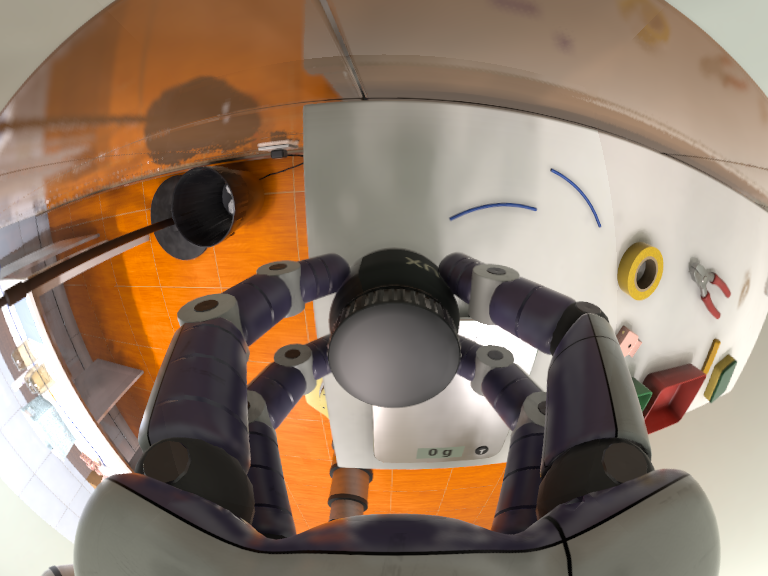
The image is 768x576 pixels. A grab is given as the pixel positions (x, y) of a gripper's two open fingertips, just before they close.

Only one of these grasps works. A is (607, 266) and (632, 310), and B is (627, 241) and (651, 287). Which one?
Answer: B

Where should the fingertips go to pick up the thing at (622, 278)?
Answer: [[622, 302], [651, 235]]

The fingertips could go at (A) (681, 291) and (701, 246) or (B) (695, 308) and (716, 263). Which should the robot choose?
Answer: B

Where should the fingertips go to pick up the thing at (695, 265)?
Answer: [[697, 307], [716, 267]]

